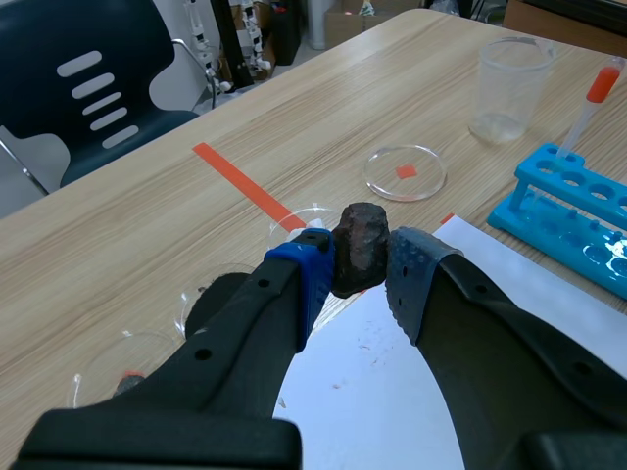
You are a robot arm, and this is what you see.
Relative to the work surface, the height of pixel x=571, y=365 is twenty-two centimetres.
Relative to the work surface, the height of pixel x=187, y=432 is twenty-four centimetres.
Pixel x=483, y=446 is nineteen centimetres above the work surface.
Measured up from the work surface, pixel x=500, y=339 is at twenty-one centimetres.
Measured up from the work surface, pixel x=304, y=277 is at twenty centimetres.
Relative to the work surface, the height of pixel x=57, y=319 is zero centimetres.
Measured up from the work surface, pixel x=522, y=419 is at twenty-one centimetres.
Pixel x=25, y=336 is zero centimetres above the work surface.
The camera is thirty centimetres above the work surface.
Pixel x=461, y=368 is nineteen centimetres above the work surface.
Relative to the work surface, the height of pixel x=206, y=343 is twenty-two centimetres.
